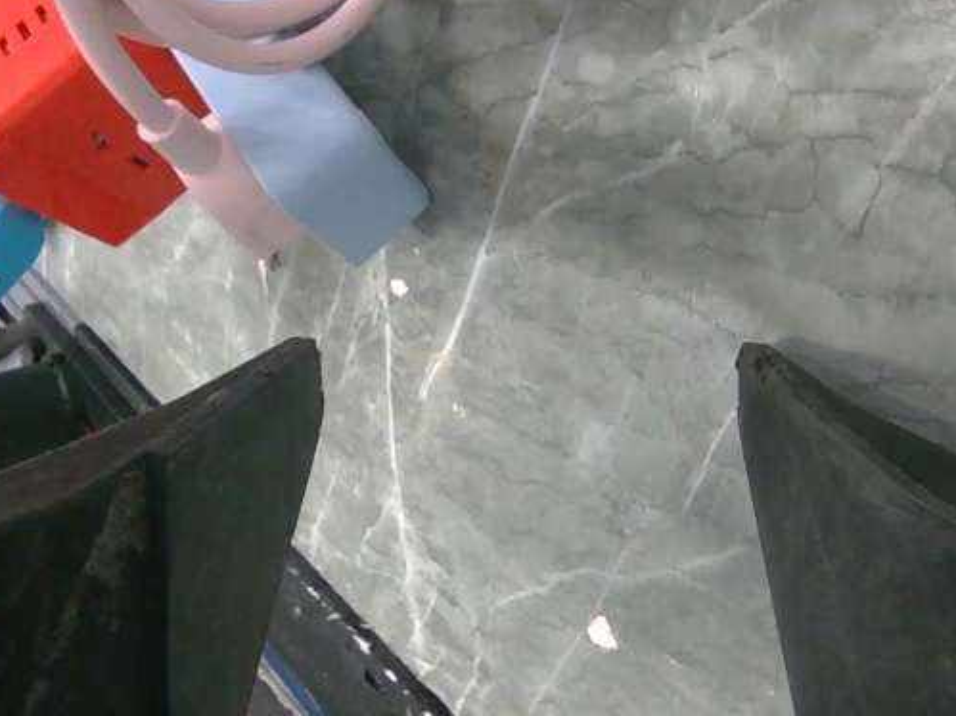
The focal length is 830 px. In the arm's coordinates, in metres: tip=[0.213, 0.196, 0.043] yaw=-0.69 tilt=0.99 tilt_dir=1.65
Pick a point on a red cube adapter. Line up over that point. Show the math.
Red cube adapter: at (33, 131)
Where the gripper would land: (652, 318)
Gap right in the picture ≈ -0.139 m
Gap up in the picture ≈ 0.035 m
Picture right, in the arm's axes = (cos(yaw), sin(yaw)) = (cos(-0.69), sin(-0.69)) = (0.771, -0.637)
Picture up, in the arm's axes = (-sin(yaw), cos(yaw)) = (0.637, 0.771)
Move = gap right × picture right + gap up × picture up = -0.139 × (0.771, -0.637) + 0.035 × (0.637, 0.771) = (-0.085, 0.116) m
Target = tip + move = (0.213, 0.196) + (-0.085, 0.116) = (0.128, 0.312) m
Distance to move = √((-0.085)² + 0.116²) = 0.144 m
Lined up before the move (within 0.02 m)? 0.144 ≥ 0.02, so no
